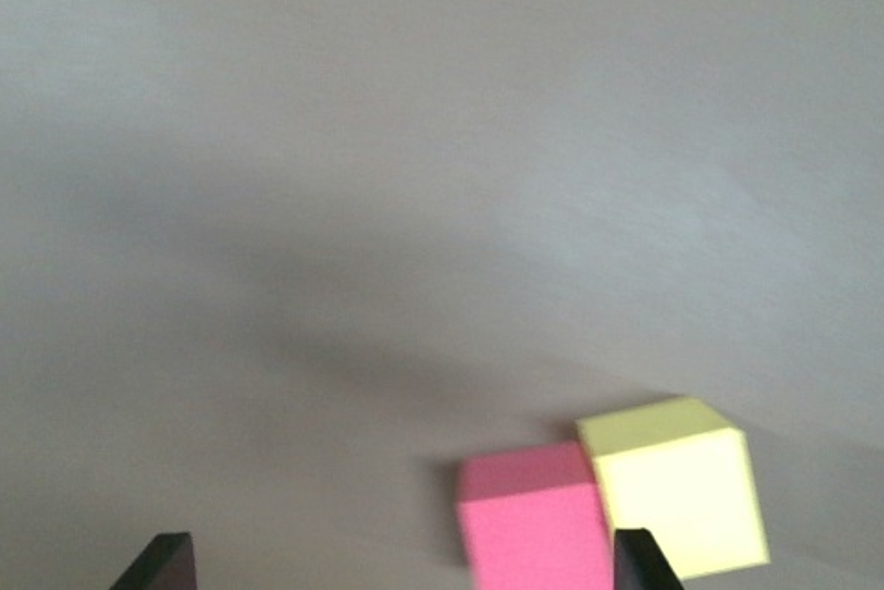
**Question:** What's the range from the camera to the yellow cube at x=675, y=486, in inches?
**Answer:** 12.0 inches

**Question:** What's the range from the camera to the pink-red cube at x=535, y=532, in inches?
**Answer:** 12.2 inches

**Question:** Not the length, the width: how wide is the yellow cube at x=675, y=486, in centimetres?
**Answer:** 6.4 centimetres

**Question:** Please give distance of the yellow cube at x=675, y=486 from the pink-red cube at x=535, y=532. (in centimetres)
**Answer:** 6.3 centimetres

